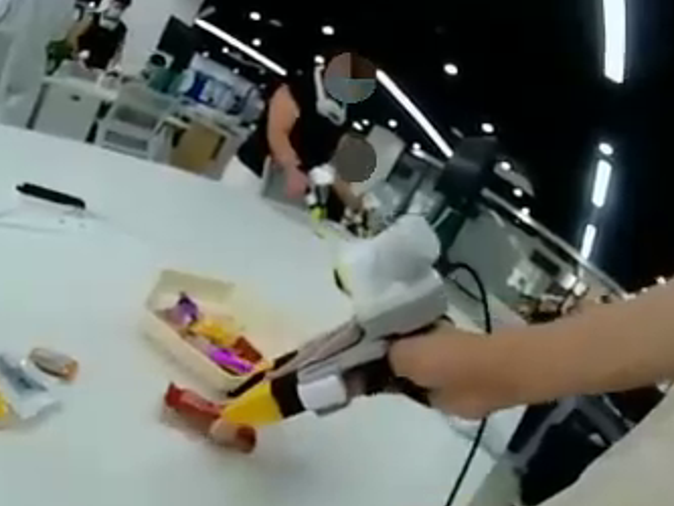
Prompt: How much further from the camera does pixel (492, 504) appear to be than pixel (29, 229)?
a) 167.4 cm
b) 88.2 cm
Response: a

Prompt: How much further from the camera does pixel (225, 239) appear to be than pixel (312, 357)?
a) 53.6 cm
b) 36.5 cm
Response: a

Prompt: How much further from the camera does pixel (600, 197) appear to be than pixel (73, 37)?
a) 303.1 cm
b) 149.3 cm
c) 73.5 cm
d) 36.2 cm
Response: b

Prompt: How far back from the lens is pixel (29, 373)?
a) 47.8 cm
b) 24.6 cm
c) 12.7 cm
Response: b

